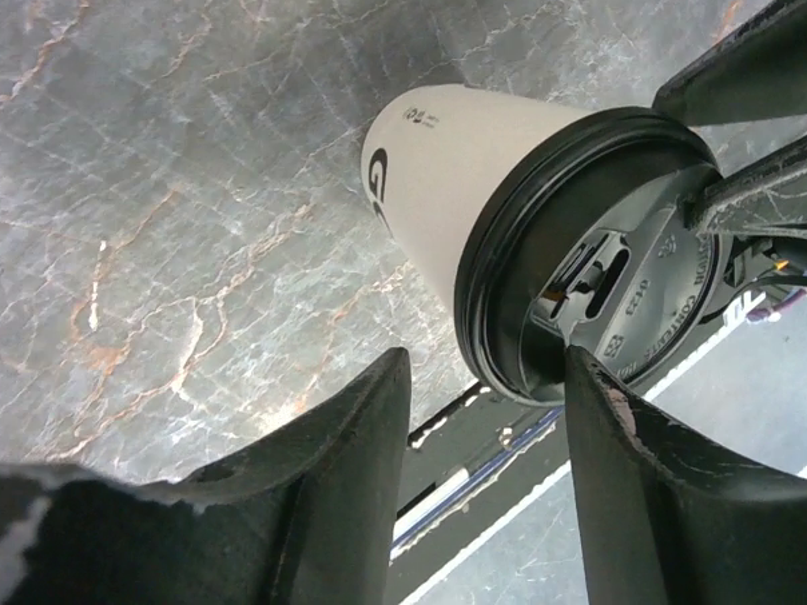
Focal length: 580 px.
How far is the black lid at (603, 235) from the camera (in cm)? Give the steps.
Physical span ≈ 7.9 cm
Opposite edges: (522, 400), (663, 117)
Apparent span = √((663 − 522)² + (400 − 117)²) = 316 px
Distance = focal length × physical span / apparent span = 580 × 7.9 / 316 = 14.5 cm
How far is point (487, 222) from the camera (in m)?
0.133
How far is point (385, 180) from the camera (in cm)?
19.1
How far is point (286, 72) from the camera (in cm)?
19.6
